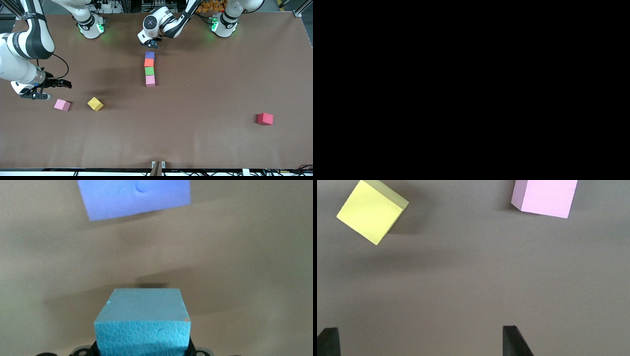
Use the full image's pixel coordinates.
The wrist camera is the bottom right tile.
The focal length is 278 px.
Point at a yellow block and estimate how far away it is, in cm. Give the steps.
Pixel: (372, 211)
Edges: (351, 193), (393, 224)
Size in pixels = sqrt((393 - 351)**2 + (224 - 193)**2) = 52 px
True size ~ 6.4 cm
Depth = focal length * true size / size in pixels = 278 * 6.4 / 52 = 34.2 cm
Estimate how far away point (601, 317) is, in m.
0.436
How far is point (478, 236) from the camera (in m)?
0.411
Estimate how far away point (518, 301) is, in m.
0.434
